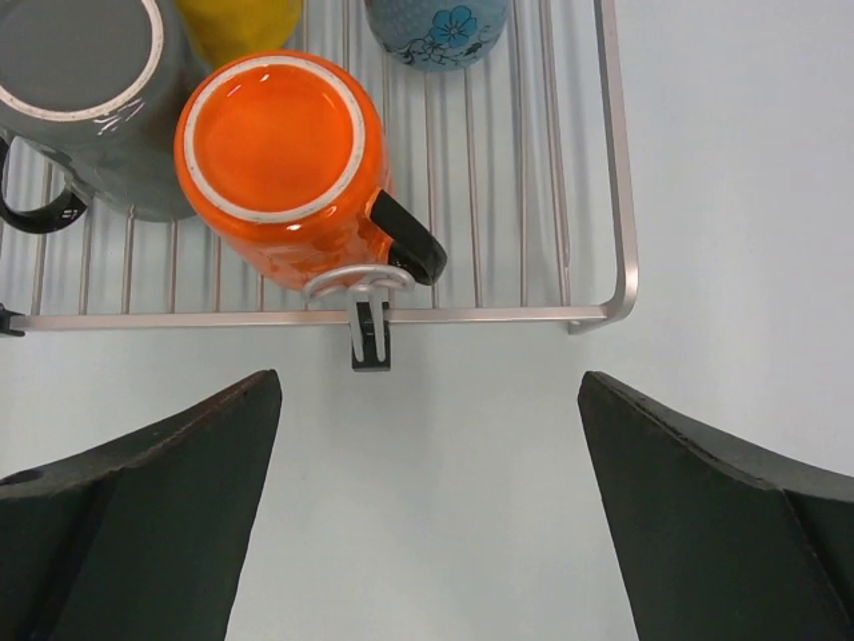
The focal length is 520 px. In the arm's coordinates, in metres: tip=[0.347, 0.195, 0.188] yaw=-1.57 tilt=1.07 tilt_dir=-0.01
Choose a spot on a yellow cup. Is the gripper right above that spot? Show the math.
Yellow cup: pixel (240, 22)
Spot straight below the gripper: (424, 392)
Gap right in the image ≈ -0.093 m
Gap up in the image ≈ 0.189 m
Image right, in the arm's axes = (cos(yaw), sin(yaw)) = (cos(-1.57), sin(-1.57)) = (0.001, -1.000)
Image up, in the arm's axes = (-sin(yaw), cos(yaw)) = (1.000, 0.001)
Move = gap right × image right + gap up × image up = -0.093 × (0.001, -1.000) + 0.189 × (1.000, 0.001) = (0.189, 0.093) m
Target = tip + move = (0.347, 0.195) + (0.189, 0.093) = (0.536, 0.288) m
Distance to move = √(0.189² + 0.093²) = 0.211 m
Lined up (within 0.02 m)? 0.211 ≥ 0.02, so no
